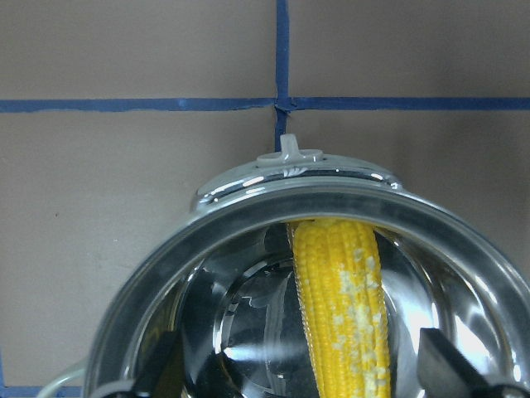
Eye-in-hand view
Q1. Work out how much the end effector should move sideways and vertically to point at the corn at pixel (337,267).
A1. Right by 0.027 meters and up by 0.012 meters.

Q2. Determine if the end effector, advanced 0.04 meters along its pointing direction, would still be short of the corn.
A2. Yep.

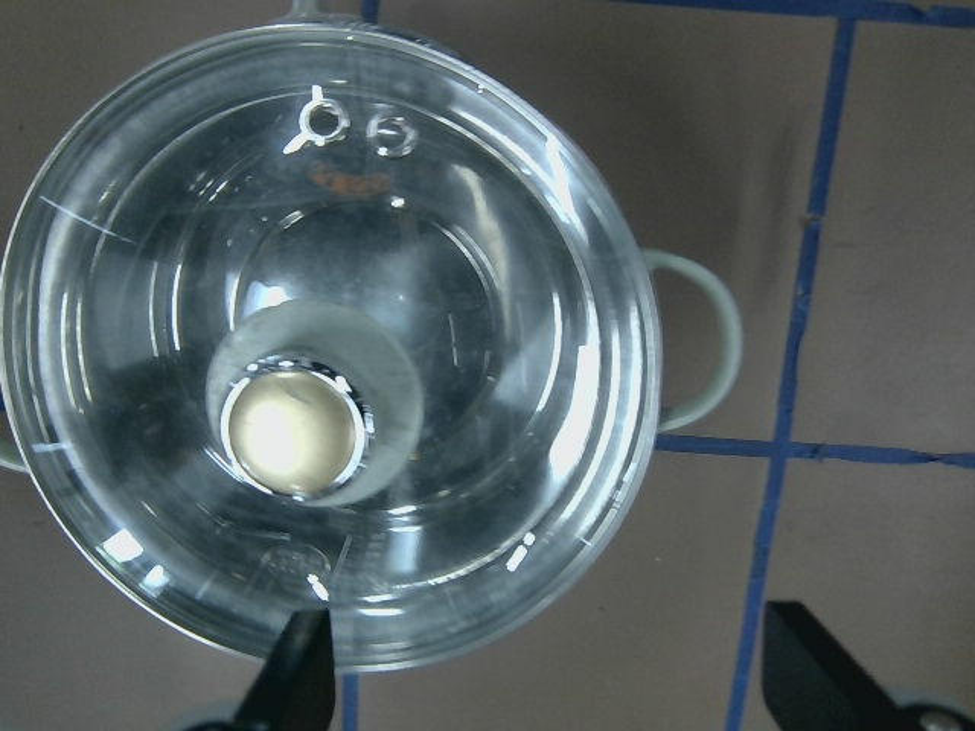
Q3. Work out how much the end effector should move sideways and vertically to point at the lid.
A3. Left by 0.063 meters and up by 0.066 meters.

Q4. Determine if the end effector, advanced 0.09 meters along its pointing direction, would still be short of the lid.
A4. Nope.

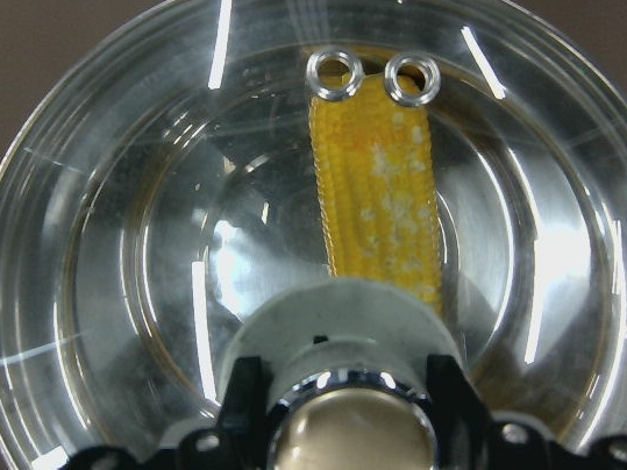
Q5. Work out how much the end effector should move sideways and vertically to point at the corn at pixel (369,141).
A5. Right by 0.015 meters and up by 0.071 meters.

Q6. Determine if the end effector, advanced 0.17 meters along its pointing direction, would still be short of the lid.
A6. Nope.

